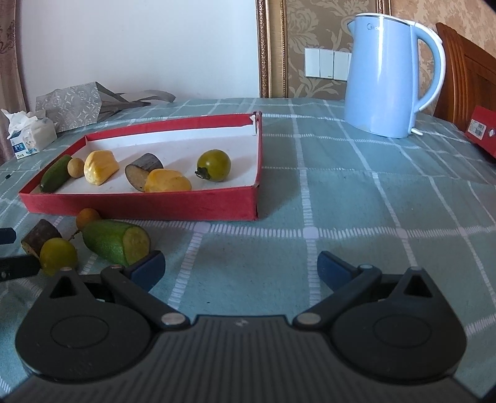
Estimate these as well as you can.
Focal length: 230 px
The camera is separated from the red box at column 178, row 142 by 34.2 cm.
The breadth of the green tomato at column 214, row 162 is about 3.4 cm.
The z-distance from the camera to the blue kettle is 33.6 cm.
